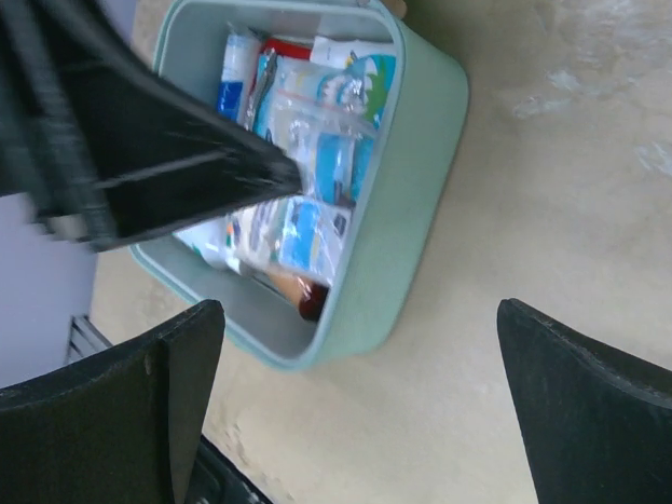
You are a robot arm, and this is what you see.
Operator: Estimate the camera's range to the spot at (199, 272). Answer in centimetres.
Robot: 40.1
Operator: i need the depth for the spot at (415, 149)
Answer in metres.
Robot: 0.273
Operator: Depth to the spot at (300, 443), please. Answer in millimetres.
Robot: 405
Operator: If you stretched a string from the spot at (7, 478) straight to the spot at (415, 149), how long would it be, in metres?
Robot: 0.245
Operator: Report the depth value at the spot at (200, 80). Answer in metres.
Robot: 0.428
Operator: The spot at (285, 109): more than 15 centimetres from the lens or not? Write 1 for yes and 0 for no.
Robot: 1
